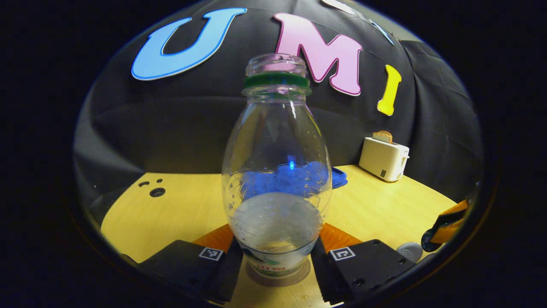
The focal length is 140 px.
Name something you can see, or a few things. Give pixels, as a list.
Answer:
- pale wooden bench (376,205)
- round brown coaster (277,282)

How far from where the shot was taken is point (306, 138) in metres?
0.073

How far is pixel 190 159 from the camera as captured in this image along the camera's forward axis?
1.353 ft

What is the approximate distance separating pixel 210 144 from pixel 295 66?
40.7cm

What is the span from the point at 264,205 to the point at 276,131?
0.046 meters

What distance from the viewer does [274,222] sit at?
7.2 centimetres

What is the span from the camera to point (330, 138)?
52.4 cm

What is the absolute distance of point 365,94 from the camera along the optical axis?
1.446 ft

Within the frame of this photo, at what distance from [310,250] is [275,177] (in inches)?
3.12

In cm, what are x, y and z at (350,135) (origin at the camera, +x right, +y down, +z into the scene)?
(34.5, -10.4, 54.4)

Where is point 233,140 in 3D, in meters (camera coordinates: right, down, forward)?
(-0.023, -0.010, 0.075)

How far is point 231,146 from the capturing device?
7.5 cm

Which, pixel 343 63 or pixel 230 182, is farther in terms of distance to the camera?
pixel 343 63

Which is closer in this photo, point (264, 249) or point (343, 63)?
point (264, 249)

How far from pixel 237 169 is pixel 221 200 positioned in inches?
13.74

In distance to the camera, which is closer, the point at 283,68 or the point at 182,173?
the point at 283,68

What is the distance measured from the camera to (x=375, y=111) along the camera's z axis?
0.491 meters

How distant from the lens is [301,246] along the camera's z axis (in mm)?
75
